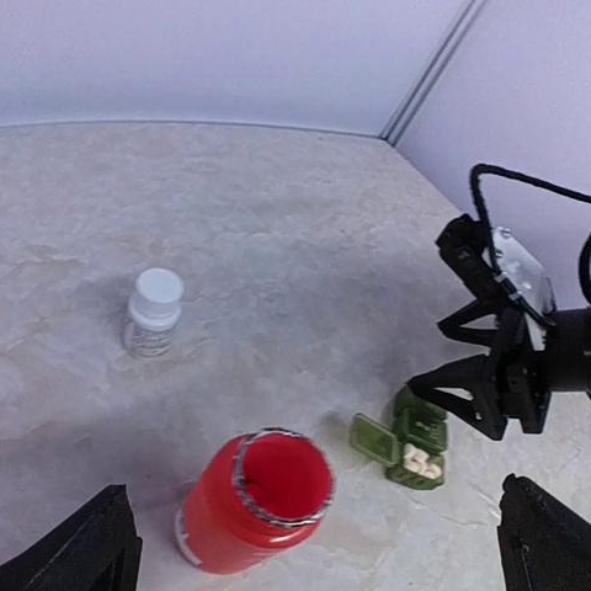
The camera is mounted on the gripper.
Input: From the camera's view, does the gripper sit left or right of the small white bottle near column 153, row 308?
A. left
B. right
Output: B. right
Input: Is the claw currently positioned right of the red bottle near column 240, row 507?
A. No
B. Yes
Output: B. Yes
Input: Moving forward 10cm, would the gripper's fingertips stop short of the small white bottle near column 153, row 308?
A. No
B. Yes
Output: B. Yes
Input: Is the small white bottle near column 153, row 308 closer to the camera than the red bottle near column 240, row 507? Select closer if so, farther if not.
A. closer
B. farther
Output: B. farther
Input: With respect to the image's vertical axis, is the red bottle near column 240, row 507 displaced down or up from the small white bottle near column 153, row 308?
A. down
B. up
Output: A. down
